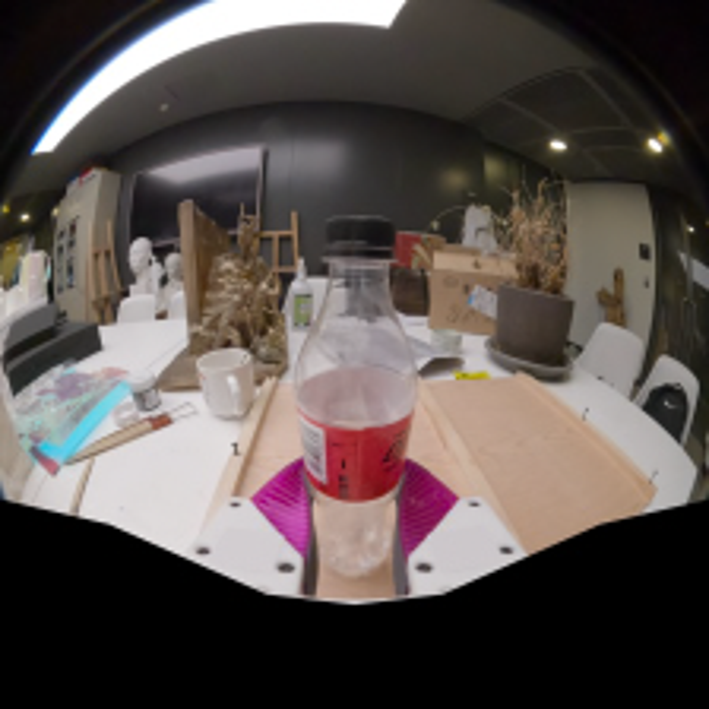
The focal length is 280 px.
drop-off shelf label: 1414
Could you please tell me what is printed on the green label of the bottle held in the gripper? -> Its label is actually red, not green.
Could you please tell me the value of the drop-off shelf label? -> The drop-off shelf label is 1414.
Say whether the spot at (545, 378) is located less than 30cm from the camera that shot this. (Y/N) -> N
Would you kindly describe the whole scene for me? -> A gripper with magenta pads is holding a clear plastic item with a red label over a white table covered in art supplies and wooden boards. Around it are a white mug, a potted dry plant and a brown box. White chairs, pale sculpted heads and wooden easels stand in the dark-walled room behind.
What's the length of the vector from the spot at (166, 216) to the bottle seen at (356, 397)? -> 289.2cm
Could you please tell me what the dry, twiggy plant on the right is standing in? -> The dry plant is standing in a dark grey pot with a saucer beneath it.
